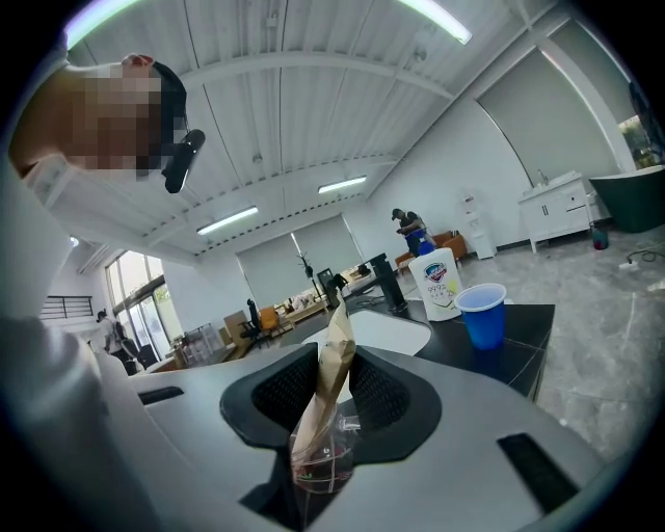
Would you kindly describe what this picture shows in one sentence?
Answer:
A wide-angle view from a gripper holding a tan object over a clear container, with a white bottle and a blue cup on a black table nearby, in a bright room with a curved white ceiling and people in it.
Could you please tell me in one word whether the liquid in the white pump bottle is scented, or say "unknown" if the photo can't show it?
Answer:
Unknown
For my depth test, please say which of the spot at pixel (227, 352) and the soap bottle near (435, 284) is the farther object.
Answer:
spot at pixel (227, 352)
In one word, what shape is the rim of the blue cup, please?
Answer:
Round
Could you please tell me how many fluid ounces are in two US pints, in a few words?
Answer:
32 fluid ounces
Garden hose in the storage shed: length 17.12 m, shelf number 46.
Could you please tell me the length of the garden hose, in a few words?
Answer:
17.12 m
